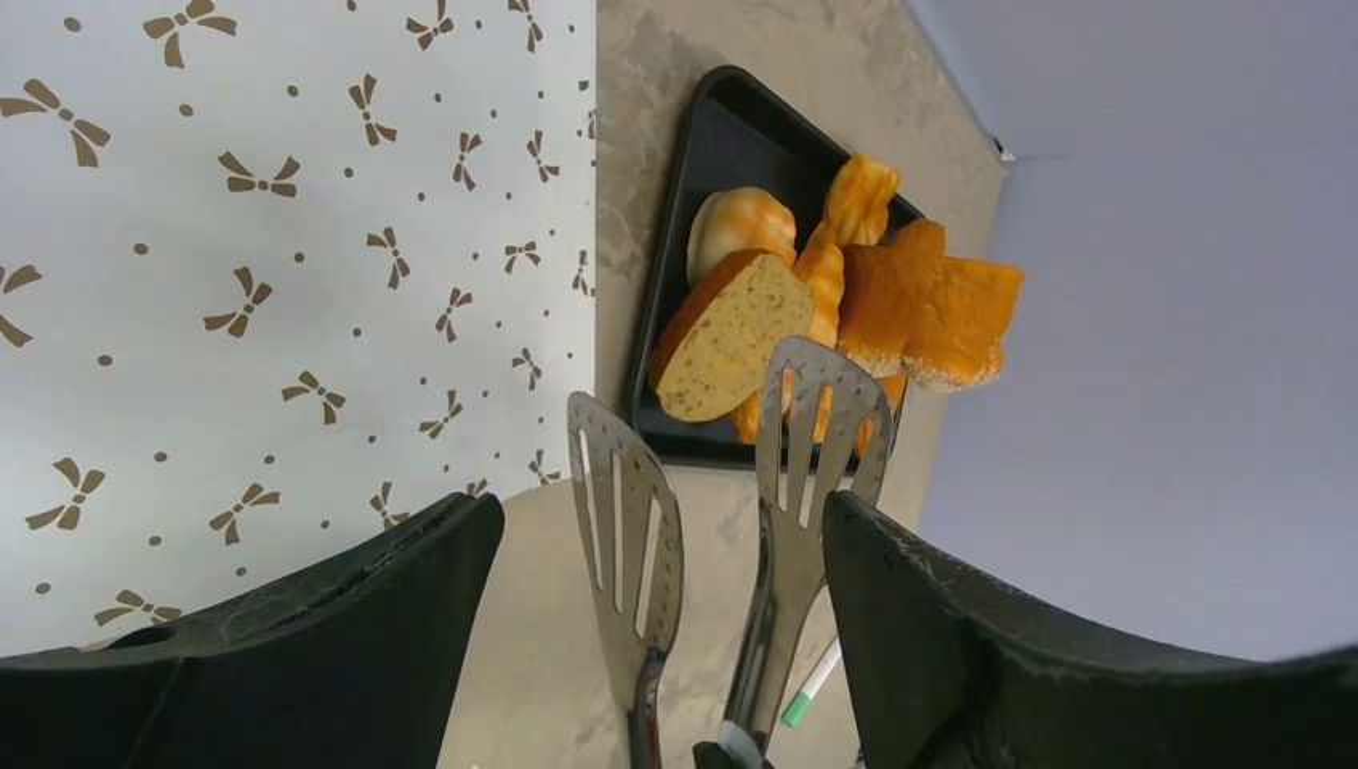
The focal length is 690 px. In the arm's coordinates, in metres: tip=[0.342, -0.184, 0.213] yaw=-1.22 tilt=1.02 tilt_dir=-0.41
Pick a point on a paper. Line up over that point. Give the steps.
Paper: at (298, 177)
Where the gripper would land: (409, 425)
Offset right in the picture ≈ -0.031 m
Offset up in the picture ≈ 0.073 m
Picture right, in the arm's axes = (cos(yaw), sin(yaw)) = (cos(-1.22), sin(-1.22)) = (0.344, -0.939)
Picture up, in the arm's axes = (-sin(yaw), cos(yaw)) = (0.939, 0.344)
Move = offset right · picture right + offset up · picture up = -0.031 · (0.344, -0.939) + 0.073 · (0.939, 0.344) = (0.058, 0.054) m
Goal = tip + move = (0.342, -0.184) + (0.058, 0.054) = (0.400, -0.130) m
Length of the move = √(0.058² + 0.054²) = 0.079 m
Already lined up (within 0.02 m)? 0.079 ≥ 0.02, so no
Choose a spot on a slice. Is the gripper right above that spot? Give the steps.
Slice: at (747, 308)
Where the gripper would land: (409, 425)
Offset right in the picture ≈ 0.220 m
Offset up in the picture ≈ 0.028 m
Picture right, in the arm's axes = (cos(yaw), sin(yaw)) = (cos(-1.22), sin(-1.22)) = (0.344, -0.939)
Picture up, in the arm's axes = (-sin(yaw), cos(yaw)) = (0.939, 0.344)
Move = offset right · picture right + offset up · picture up = 0.220 · (0.344, -0.939) + 0.028 · (0.939, 0.344) = (0.102, -0.197) m
Goal = tip + move = (0.342, -0.184) + (0.102, -0.197) = (0.444, -0.381) m
Length of the move = √(0.102² + (-0.197)²) = 0.222 m
Lined up (within 0.02 m)? 0.222 ≥ 0.02, so no
